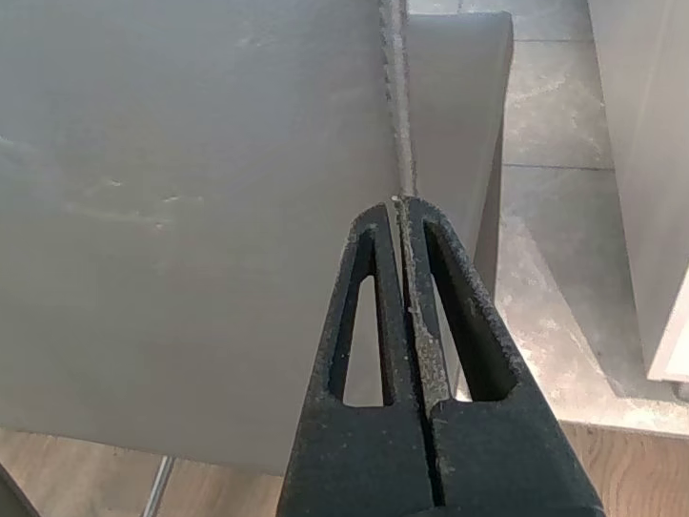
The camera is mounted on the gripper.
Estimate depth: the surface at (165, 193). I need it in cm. Its depth is about 16.1cm.
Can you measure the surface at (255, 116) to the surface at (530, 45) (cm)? Looks like 161.3cm.
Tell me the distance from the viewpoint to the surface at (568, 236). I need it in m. It's about 1.085m away.
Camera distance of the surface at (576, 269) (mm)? Approximately 1030mm.
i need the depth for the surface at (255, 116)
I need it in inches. I'd estimate 5.4in.
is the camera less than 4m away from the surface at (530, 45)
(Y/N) Y
